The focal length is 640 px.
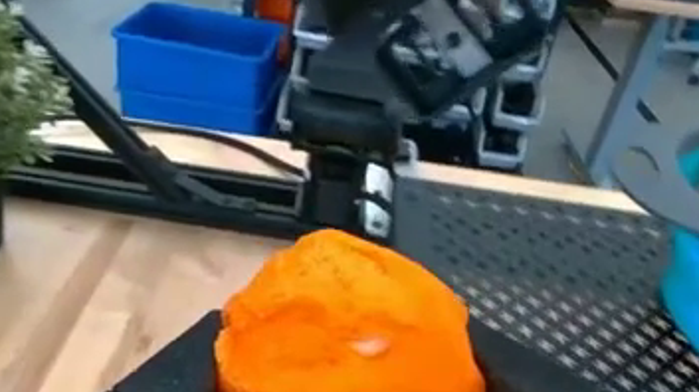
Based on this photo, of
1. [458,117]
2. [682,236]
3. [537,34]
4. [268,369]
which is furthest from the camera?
[458,117]

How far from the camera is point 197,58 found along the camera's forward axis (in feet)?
7.05

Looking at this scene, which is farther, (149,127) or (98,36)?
(98,36)

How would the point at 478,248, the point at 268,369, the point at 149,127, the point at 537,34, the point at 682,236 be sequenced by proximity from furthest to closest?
the point at 149,127 → the point at 478,248 → the point at 682,236 → the point at 537,34 → the point at 268,369

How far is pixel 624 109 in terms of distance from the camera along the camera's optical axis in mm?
2633

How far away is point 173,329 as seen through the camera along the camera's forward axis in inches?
18.15

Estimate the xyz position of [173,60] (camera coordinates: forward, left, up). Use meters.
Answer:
(2.162, 0.610, 0.467)

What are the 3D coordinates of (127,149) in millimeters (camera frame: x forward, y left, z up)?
(541, 194, 41)

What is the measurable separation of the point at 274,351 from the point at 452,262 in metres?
0.28

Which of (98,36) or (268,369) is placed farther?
(98,36)

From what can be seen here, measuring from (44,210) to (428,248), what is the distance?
1.241ft

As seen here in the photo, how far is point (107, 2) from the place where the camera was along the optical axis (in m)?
3.50

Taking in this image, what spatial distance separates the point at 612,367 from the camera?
306 millimetres

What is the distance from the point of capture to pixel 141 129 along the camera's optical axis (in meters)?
0.71

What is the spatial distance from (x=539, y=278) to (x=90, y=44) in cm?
302.7

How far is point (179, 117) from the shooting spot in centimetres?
227.5

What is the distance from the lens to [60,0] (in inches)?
135.29

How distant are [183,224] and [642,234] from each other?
1.206 feet

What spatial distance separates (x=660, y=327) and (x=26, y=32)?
0.47 meters

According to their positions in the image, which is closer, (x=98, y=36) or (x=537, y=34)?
(x=537, y=34)

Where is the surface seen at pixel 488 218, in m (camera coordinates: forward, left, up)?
(0.398, -0.082, -0.014)

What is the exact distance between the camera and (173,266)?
52.3 cm
